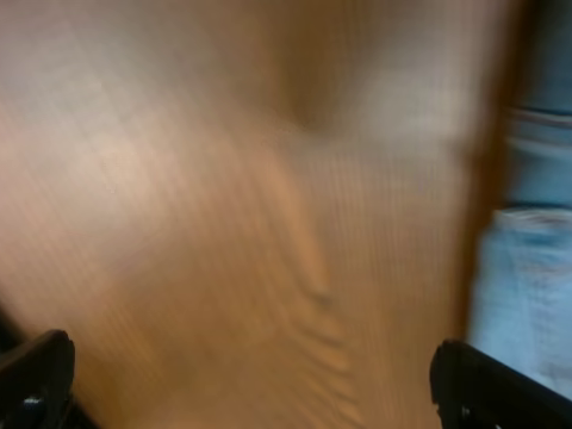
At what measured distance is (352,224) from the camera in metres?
0.195

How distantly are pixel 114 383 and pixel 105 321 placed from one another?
0.069 meters

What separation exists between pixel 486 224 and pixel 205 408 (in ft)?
0.777

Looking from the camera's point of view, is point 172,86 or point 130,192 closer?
point 172,86

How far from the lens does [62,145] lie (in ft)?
0.591

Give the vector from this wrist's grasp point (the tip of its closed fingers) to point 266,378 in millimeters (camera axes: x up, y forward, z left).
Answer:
(-80, 173, 5)

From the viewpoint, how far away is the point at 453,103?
0.161m

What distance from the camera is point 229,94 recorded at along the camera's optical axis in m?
0.163

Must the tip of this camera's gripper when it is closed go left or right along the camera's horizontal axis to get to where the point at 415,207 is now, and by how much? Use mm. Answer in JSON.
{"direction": "right", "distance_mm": 69}

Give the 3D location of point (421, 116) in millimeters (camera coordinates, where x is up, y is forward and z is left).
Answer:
(41, 165, -56)

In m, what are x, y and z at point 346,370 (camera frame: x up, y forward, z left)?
(-0.102, 0.256, -0.039)

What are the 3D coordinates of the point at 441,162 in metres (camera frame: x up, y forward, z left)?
(0.023, 0.175, -0.068)

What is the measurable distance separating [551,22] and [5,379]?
0.633 feet

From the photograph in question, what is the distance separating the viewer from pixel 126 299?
235 mm

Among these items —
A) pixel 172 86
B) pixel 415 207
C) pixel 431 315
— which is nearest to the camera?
pixel 172 86

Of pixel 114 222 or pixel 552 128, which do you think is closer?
pixel 552 128

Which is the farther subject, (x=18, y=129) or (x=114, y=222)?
(x=114, y=222)

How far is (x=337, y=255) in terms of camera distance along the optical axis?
20.6cm

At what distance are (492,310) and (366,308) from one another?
0.067 meters

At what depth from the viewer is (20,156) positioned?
0.605ft

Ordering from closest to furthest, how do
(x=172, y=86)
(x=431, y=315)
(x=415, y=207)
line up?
(x=172, y=86) < (x=415, y=207) < (x=431, y=315)

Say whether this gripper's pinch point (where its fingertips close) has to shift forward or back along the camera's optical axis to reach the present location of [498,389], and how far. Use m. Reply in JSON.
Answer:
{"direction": "back", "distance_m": 0.021}

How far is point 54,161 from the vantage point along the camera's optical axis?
0.185 m

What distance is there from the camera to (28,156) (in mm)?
184

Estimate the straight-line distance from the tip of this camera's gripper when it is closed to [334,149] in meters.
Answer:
0.105

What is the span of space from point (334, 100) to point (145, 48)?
80 mm
